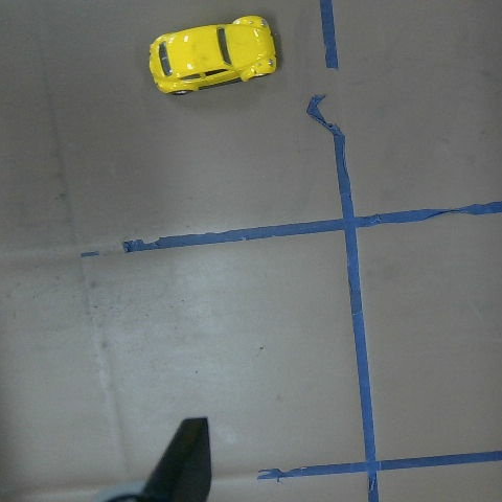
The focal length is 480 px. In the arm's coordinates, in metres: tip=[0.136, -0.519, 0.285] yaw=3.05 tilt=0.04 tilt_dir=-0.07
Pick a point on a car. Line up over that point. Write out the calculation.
Car: at (199, 58)
Spot straight below the gripper: (347, 284)
Gap right in the image ≈ -0.116 m
Gap up in the image ≈ 0.192 m
Image right, in the arm's axes = (cos(yaw), sin(yaw)) = (cos(3.05), sin(3.05)) = (-0.996, 0.091)
Image up, in the arm's axes = (-sin(yaw), cos(yaw)) = (-0.091, -0.996)
Move = gap right * image right + gap up * image up = -0.116 * (-0.996, 0.091) + 0.192 * (-0.091, -0.996) = (0.098, -0.202) m
Goal = tip + move = (0.136, -0.519) + (0.098, -0.202) = (0.234, -0.721) m
Length of the move = sqrt(0.098^2 + (-0.202)^2) = 0.225 m
Lined up to begin with (within 0.02 m)? 0.225 >= 0.02, so no
